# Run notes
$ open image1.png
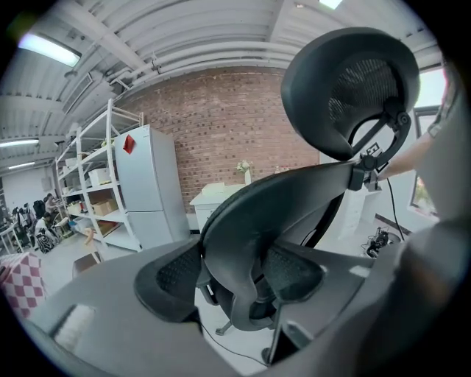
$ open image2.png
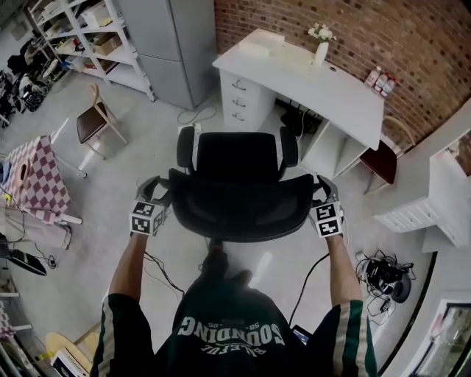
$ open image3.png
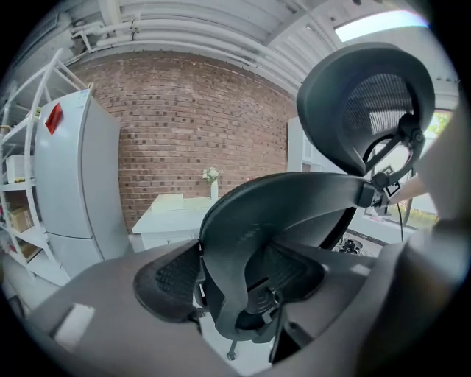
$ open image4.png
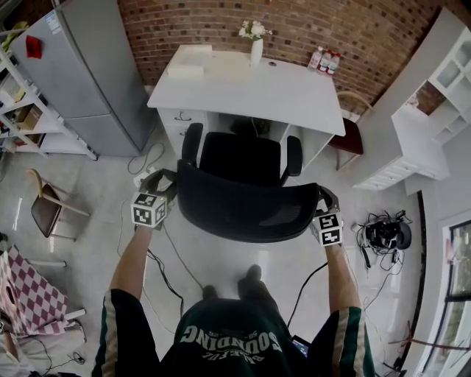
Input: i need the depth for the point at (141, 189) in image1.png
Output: 0.95 m.
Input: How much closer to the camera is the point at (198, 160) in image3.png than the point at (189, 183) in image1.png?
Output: 0.44 m.
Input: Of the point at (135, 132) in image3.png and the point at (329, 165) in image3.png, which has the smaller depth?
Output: The point at (135, 132) in image3.png.
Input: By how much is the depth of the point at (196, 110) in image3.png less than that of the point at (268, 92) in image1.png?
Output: 0.27 m.
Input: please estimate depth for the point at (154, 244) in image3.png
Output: 0.56 m.
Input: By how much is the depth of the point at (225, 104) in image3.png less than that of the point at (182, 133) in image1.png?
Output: 0.26 m.
